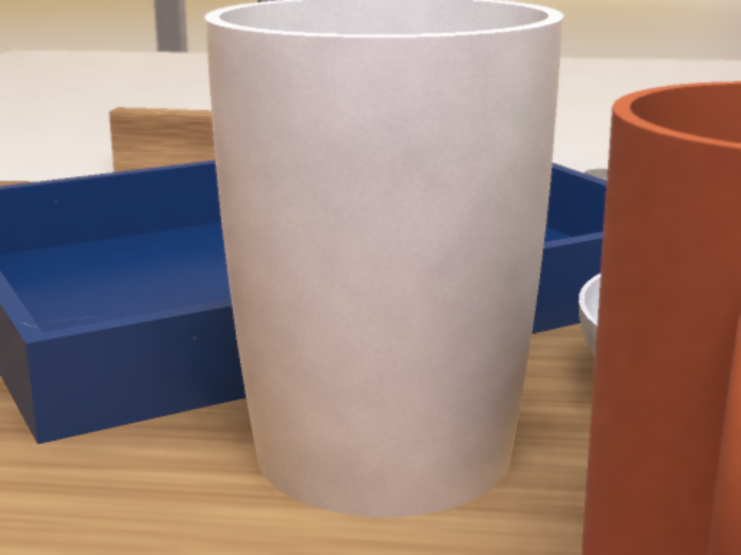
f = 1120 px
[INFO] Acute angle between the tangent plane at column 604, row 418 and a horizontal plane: 90 degrees
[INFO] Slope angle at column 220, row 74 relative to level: 89 degrees
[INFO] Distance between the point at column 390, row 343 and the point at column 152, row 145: 34.6 cm
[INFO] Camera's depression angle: 19 degrees
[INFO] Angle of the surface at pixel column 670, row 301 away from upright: 0 degrees
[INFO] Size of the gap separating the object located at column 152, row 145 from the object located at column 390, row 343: 25.4 cm
